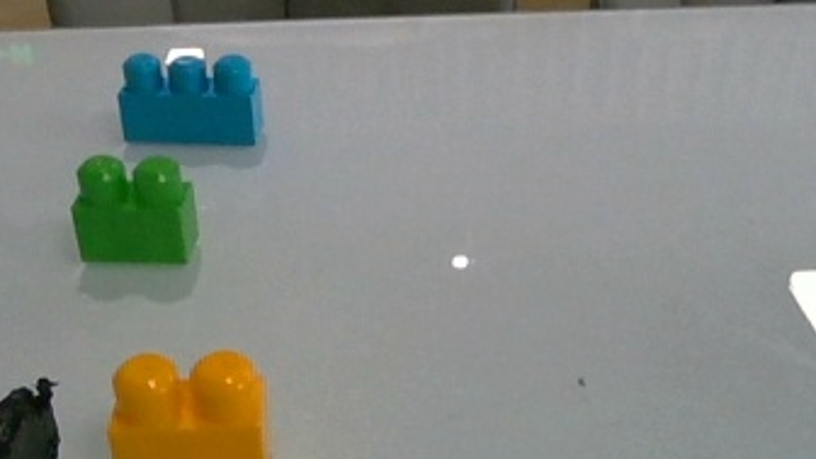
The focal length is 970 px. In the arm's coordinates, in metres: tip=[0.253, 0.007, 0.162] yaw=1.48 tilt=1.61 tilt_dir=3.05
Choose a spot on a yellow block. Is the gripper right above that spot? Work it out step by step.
Yellow block: at (190, 426)
Spot straight below the gripper: below the picture
Offset right in the picture ≈ -0.061 m
Offset up in the picture ≈ 0.221 m
Picture right, in the arm's axes = (cos(yaw), sin(yaw)) = (cos(1.48), sin(1.48)) = (0.091, 0.996)
Picture up, in the arm's axes = (-sin(yaw), cos(yaw)) = (-0.996, 0.091)
Move = offset right × picture right + offset up × picture up = -0.061 × (0.091, 0.996) + 0.221 × (-0.996, 0.091) = (-0.226, -0.041) m
Goal = tip + move = (0.253, 0.007) + (-0.226, -0.041) = (0.027, -0.034) m
Length of the move = √((-0.226)² + (-0.041)²) = 0.230 m
Lined up (within 0.02 m)? 0.230 ≥ 0.02, so no
